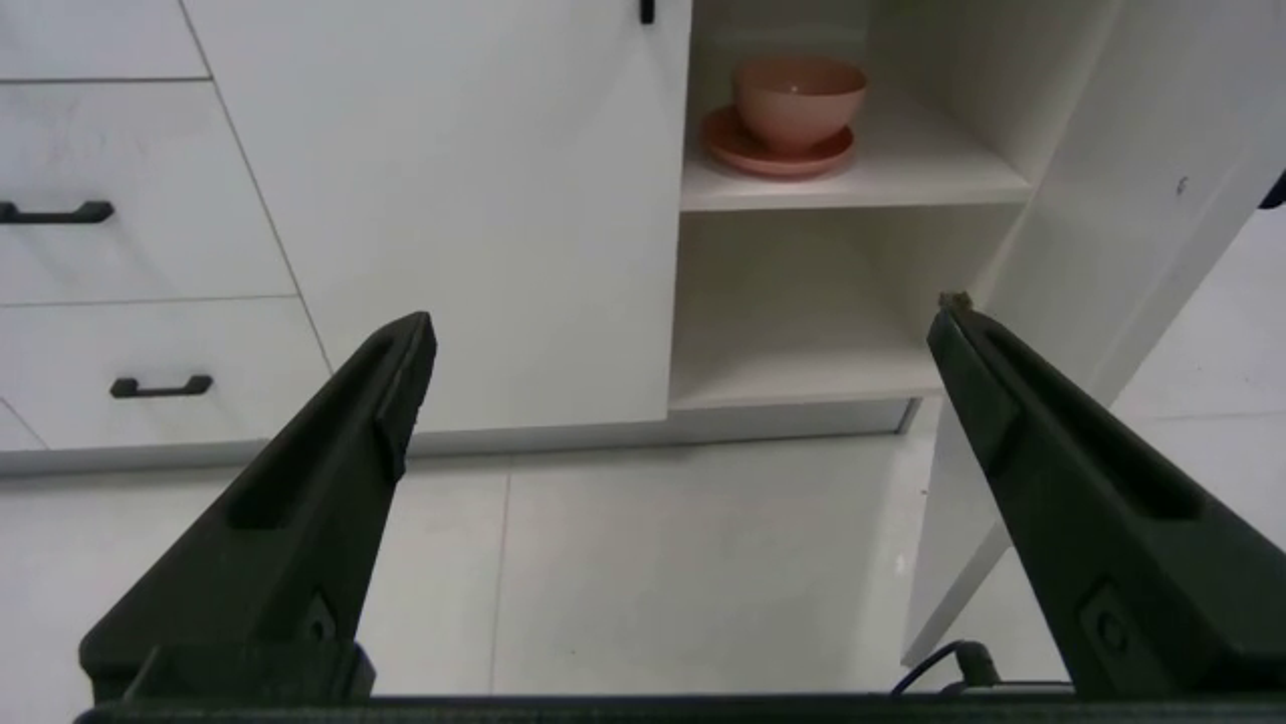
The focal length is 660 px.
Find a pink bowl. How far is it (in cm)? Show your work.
Position in the image: (810, 113)
Edge pixels: (736, 105), (859, 105)
Apparent span = 859 − 736 = 123 px
True span ≈ 12.3 cm
Distance = focal length × true span / apparent span = 660 × 12.3 / 123 = 66.0 cm
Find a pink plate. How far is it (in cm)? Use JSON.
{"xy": [734, 147], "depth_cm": 69.1}
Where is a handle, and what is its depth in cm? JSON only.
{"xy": [95, 212], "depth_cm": 57.9}
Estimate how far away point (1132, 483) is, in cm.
8.9
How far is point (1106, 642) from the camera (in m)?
0.08
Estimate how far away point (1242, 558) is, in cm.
7.5
